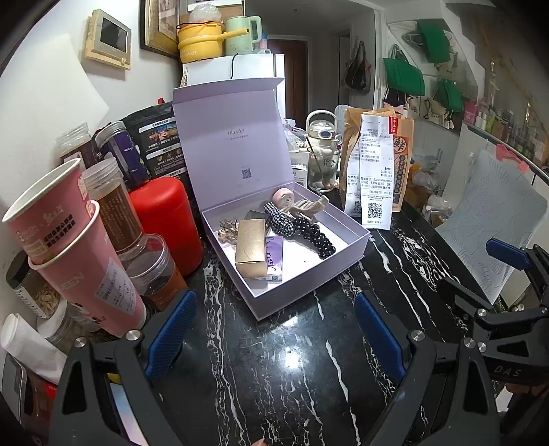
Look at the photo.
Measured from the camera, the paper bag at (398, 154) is 38 cm away.
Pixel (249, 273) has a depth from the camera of 30 cm.
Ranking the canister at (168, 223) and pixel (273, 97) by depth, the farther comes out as pixel (273, 97).
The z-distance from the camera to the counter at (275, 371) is 22 cm.
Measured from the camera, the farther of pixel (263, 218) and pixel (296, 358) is pixel (263, 218).
